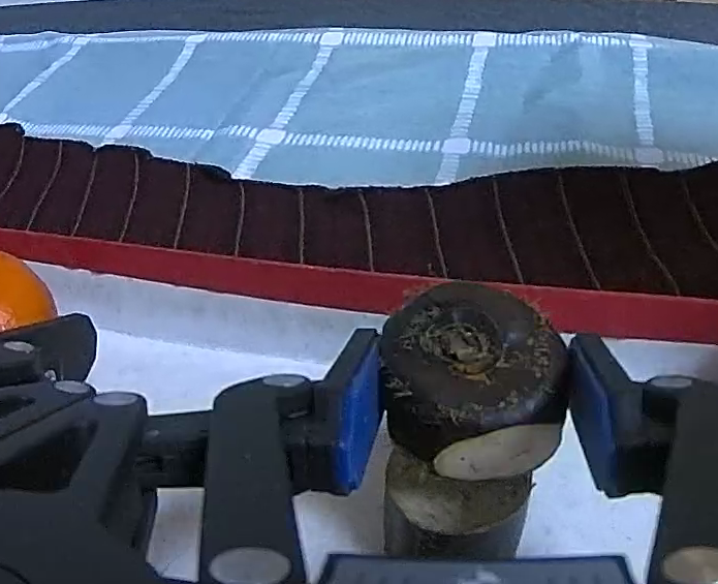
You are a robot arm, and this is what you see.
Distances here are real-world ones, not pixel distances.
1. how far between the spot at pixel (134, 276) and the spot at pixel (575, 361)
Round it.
About 16 cm apart.
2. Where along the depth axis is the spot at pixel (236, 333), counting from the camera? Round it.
I'd say 25 cm.
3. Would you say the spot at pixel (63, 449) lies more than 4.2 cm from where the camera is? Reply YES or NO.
YES
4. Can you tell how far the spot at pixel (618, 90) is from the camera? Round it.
It's 37 cm away.
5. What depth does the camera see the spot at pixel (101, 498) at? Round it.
7 cm.
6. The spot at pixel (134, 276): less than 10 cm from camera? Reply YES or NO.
NO
